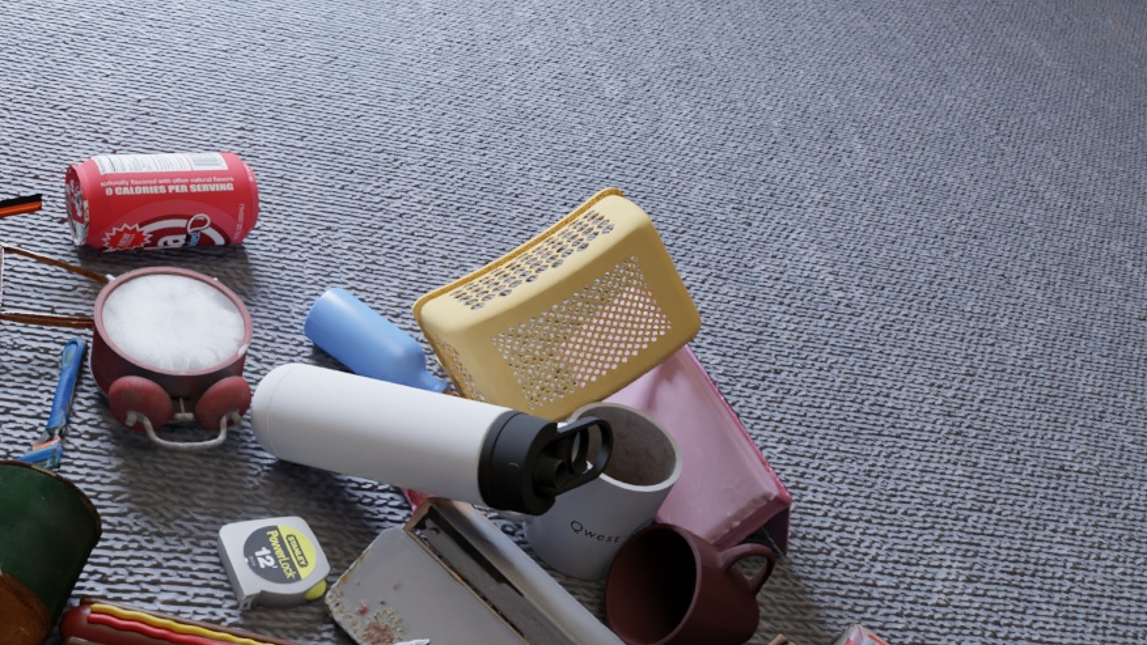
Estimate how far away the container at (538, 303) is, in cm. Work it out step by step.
Edge pixels: (452, 381), (669, 254)
Physical size across the line of sight ~ 19.0 cm
Size in the image = sqrt((669 - 452)**2 + (381 - 254)**2) = 251 px
Focal length ~ 1200 px
Depth = focal length * physical size / size in the image = 1200 * 19.0 / 251 = 90.8 cm
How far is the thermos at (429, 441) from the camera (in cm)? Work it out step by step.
Edge pixels: (249, 407), (603, 470)
Physical size across the line of sight ~ 24.0 cm
Size in the image = sqrt((603 - 249)**2 + (470 - 407)**2) = 360 px
Depth = focal length * physical size / size in the image = 1200 * 24.0 / 360 = 80.0 cm
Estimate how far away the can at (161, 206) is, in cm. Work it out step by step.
Edge pixels: (66, 205), (260, 201)
Physical size across the line of sight ~ 15.6 cm
Size in the image = sqrt((260 - 66)**2 + (205 - 201)**2) = 194 px
Depth = focal length * physical size / size in the image = 1200 * 15.6 / 194 = 96.5 cm
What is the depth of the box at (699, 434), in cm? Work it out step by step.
Edge pixels: (654, 365), (781, 555)
Physical size across the line of sight ~ 18.1 cm
Size in the image = sqrt((781 - 654)**2 + (555 - 365)**2) = 229 px
Depth = focal length * physical size / size in the image = 1200 * 18.1 / 229 = 94.8 cm
